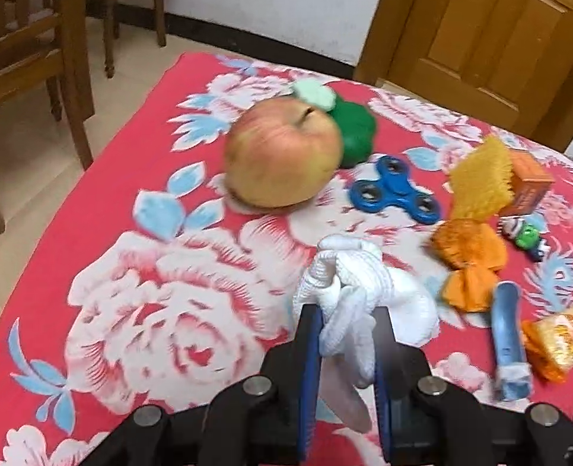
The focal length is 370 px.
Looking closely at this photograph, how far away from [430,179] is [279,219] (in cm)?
14.3

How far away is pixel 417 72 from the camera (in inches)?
61.23

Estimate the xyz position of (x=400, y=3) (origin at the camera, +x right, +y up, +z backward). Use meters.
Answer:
(0.437, 0.958, -1.246)

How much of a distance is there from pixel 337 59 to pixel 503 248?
144.9cm

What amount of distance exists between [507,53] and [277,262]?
1634 mm

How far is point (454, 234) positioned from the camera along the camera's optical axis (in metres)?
0.22

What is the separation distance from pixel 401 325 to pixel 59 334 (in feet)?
0.58

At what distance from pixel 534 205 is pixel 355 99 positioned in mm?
214

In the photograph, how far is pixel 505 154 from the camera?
24.5 centimetres

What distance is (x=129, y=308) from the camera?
7.31 inches

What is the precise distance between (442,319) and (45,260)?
0.25 m

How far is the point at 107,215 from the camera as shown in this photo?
22.4 cm

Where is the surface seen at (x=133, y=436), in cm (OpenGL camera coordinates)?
(-3.4, -4.2, -6.3)

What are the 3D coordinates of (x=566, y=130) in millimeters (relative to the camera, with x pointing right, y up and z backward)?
(1136, 427, -1133)

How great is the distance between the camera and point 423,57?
149.9 centimetres

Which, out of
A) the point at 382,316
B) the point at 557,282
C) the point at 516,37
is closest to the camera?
the point at 382,316

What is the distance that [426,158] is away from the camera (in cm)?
31.1

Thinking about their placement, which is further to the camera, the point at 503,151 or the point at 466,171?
the point at 466,171

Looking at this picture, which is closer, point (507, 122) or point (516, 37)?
point (516, 37)

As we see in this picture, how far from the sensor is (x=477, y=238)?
218mm

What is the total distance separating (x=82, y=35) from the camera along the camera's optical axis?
932 millimetres

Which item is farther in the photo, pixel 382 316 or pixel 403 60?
pixel 403 60

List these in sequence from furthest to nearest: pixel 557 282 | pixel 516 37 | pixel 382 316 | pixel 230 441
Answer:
pixel 516 37, pixel 557 282, pixel 382 316, pixel 230 441
